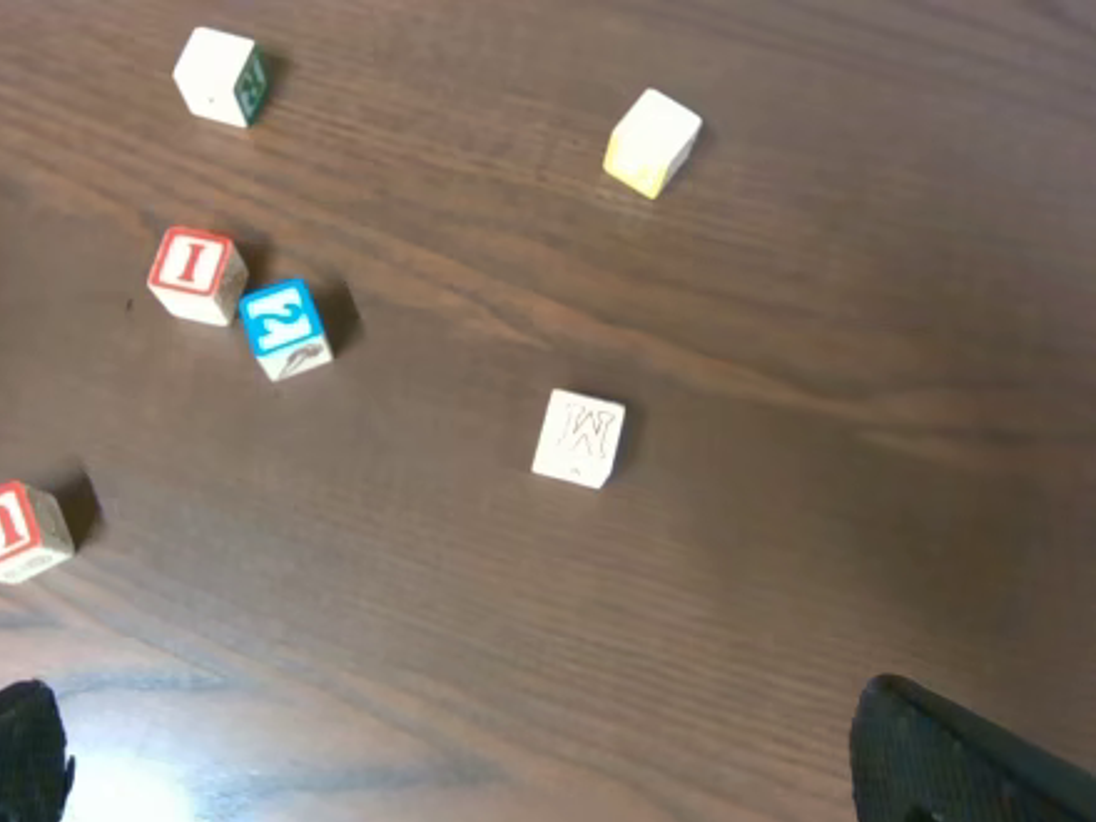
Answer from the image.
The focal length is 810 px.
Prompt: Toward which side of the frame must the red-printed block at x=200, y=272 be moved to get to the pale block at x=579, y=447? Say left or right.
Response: Right.

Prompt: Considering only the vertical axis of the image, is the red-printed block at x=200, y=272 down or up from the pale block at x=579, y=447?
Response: Up.

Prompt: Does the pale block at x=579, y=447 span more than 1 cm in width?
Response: Yes.

